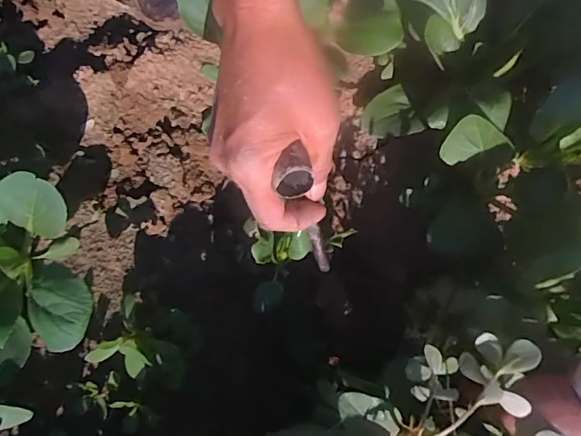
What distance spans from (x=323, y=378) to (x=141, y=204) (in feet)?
0.65

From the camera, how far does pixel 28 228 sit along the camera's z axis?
0.34 m

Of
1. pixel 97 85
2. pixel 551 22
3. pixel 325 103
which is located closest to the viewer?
pixel 325 103

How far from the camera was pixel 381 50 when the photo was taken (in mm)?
365

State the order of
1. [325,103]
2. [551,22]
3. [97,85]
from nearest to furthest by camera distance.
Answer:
[325,103] → [551,22] → [97,85]

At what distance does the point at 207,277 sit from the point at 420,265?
0.17 m

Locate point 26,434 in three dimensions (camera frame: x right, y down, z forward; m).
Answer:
(-0.208, 0.170, 0.356)

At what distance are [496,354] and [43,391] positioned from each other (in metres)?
0.33

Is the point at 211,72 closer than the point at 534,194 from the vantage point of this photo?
No

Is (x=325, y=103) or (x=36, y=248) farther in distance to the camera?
(x=36, y=248)

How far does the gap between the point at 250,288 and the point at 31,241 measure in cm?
17.9

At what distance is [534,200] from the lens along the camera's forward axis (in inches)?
14.03

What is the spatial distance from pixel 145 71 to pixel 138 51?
0.02 m

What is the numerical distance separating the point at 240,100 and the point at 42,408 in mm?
293

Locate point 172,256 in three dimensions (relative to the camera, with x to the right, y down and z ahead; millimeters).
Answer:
(-98, 31, 382)

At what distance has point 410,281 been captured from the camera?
0.39 metres

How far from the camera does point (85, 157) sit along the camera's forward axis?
393 mm

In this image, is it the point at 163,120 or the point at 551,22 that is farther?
the point at 163,120

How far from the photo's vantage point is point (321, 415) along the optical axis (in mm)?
331

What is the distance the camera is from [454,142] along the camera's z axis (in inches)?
13.57

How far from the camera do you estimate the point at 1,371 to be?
0.32 meters

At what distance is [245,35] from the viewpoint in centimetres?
24.4

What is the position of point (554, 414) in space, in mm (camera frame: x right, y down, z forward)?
(132, 99, 261)
